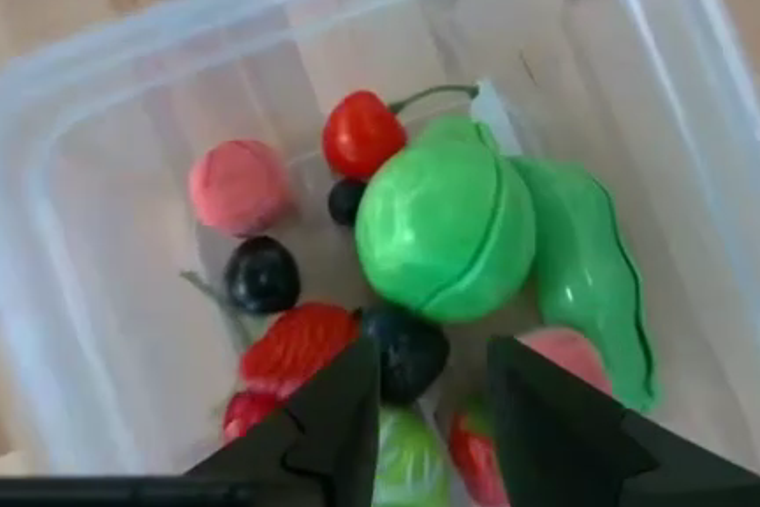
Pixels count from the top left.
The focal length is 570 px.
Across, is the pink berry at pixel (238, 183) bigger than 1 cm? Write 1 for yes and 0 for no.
1
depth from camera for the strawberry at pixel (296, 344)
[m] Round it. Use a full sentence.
Relative to the camera, the strawberry at pixel (296, 344) sits at a depth of 0.16 m.
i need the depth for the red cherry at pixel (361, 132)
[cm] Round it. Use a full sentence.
The range from the camera to the red cherry at pixel (361, 132) is 16 cm.
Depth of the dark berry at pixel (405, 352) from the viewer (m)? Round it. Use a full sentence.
The camera is separated from the dark berry at pixel (405, 352) by 0.16 m.
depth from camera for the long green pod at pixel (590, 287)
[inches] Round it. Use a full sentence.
The estimated depth of the long green pod at pixel (590, 287) from the camera is 6 in.
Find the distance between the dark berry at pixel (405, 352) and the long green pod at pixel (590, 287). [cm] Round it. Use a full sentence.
distance from the dark berry at pixel (405, 352) to the long green pod at pixel (590, 287) is roughly 5 cm
